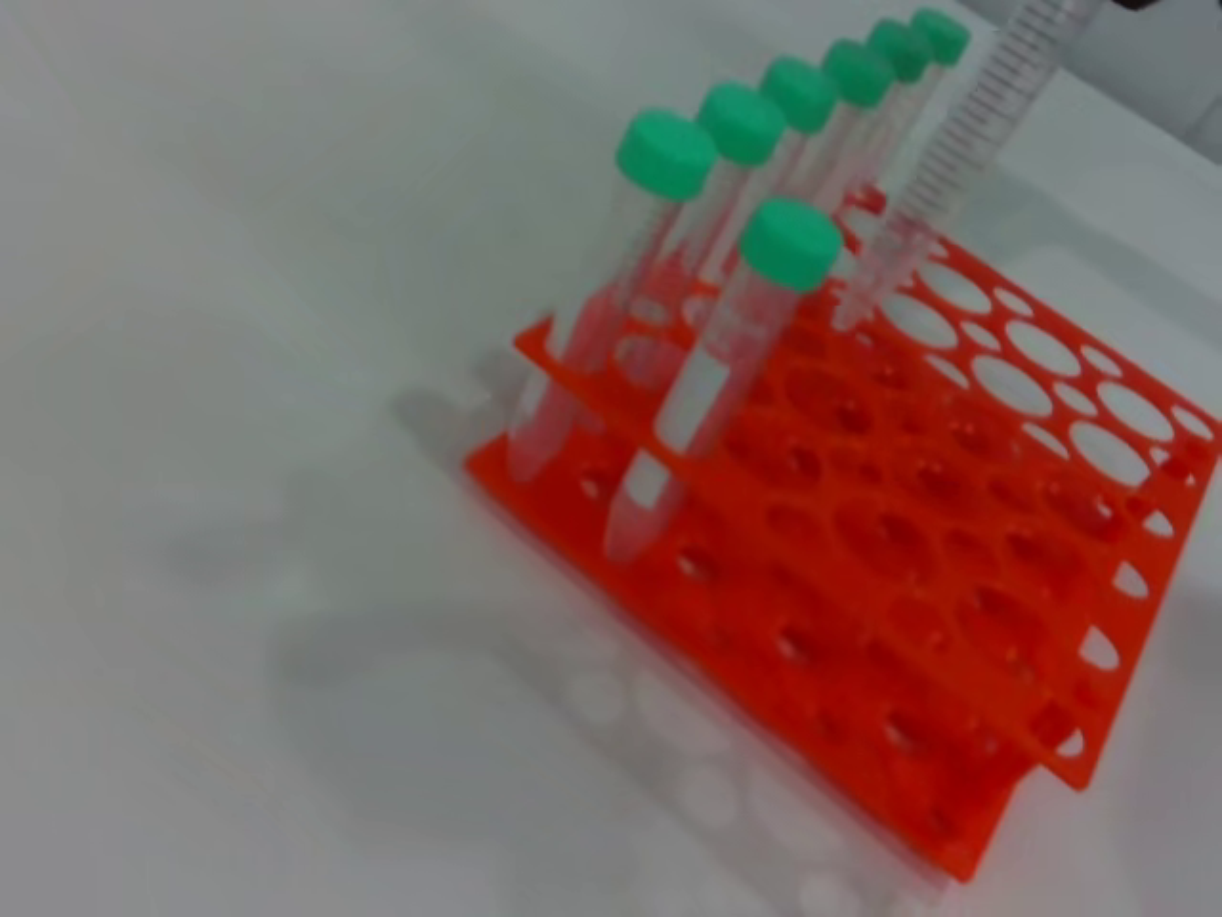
would the round green cap @ (669, 153) be more than 3 cm across No
